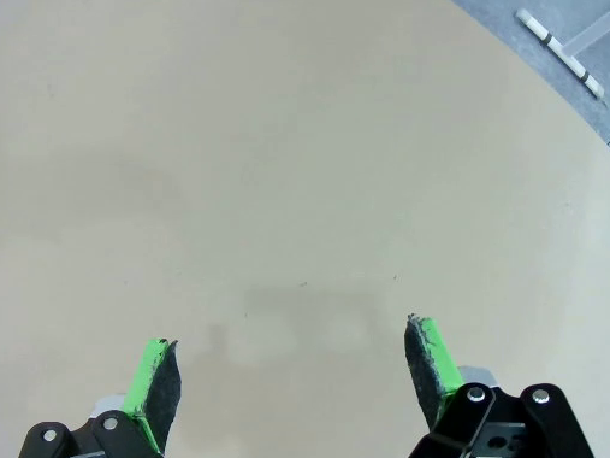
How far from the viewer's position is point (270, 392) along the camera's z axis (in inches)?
9.44

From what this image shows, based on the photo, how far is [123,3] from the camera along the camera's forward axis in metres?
0.256

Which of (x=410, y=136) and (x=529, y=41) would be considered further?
(x=529, y=41)

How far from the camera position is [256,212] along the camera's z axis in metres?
0.250

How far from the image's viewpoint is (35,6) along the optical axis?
0.248 metres

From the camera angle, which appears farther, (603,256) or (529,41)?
(529,41)

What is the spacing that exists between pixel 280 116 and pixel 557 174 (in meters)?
0.203

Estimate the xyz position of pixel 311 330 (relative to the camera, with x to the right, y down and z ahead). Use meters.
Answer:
(0.003, 0.058, 0.246)

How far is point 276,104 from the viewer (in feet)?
0.852

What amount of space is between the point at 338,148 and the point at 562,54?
136.0cm

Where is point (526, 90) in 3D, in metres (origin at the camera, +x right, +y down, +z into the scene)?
(0.166, -0.102, 0.288)

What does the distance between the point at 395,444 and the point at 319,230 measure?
140mm

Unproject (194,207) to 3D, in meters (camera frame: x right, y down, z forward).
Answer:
(-0.064, -0.012, 0.245)

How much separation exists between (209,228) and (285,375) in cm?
9.5

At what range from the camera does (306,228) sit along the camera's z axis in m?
0.253

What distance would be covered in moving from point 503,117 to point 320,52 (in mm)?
136

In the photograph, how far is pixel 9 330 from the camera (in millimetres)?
219

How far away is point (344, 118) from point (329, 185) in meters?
0.044

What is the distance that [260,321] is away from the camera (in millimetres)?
240

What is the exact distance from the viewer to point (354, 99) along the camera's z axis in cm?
26.7
